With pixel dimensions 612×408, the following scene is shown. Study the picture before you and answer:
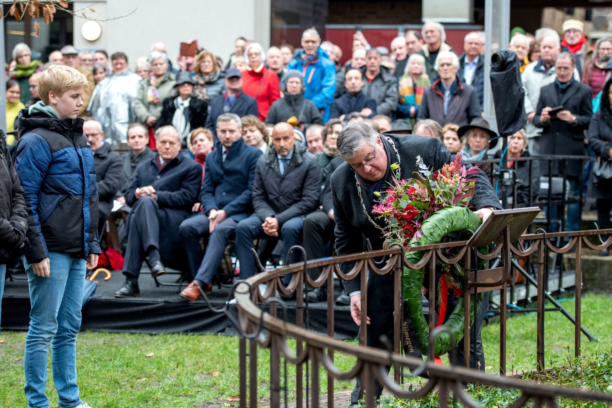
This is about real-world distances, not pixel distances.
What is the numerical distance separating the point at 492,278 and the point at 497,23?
4943 millimetres

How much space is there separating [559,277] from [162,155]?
447 cm

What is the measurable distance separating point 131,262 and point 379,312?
13.2 feet

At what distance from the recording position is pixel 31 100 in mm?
11605

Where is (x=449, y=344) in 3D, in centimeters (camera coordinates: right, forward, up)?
(81, 465, -79)

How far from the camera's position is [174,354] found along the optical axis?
6.98 meters

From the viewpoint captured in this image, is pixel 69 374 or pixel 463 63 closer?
pixel 69 374

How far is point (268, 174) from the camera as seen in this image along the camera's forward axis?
8408 mm

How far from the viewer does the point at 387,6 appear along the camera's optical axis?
832 inches

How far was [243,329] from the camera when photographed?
10.2 feet

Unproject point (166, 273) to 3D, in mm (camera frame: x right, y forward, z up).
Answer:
(-1481, 8697, -738)

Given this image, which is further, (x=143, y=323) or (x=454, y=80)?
(x=454, y=80)

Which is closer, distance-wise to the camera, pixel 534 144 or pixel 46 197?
pixel 46 197

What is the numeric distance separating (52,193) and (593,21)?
37195 millimetres

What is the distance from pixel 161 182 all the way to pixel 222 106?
259 cm

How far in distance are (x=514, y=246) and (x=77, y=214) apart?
2847 mm

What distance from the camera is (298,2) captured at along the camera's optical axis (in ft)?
57.4

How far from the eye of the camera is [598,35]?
3185 cm

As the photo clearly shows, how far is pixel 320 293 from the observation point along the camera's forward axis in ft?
26.6

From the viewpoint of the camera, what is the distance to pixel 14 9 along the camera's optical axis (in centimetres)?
554

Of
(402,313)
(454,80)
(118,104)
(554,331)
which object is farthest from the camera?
(118,104)

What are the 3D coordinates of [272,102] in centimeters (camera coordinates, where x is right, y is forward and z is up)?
(-49, 1179, 146)

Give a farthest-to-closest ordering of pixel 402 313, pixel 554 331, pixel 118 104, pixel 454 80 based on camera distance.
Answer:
pixel 118 104 → pixel 454 80 → pixel 554 331 → pixel 402 313
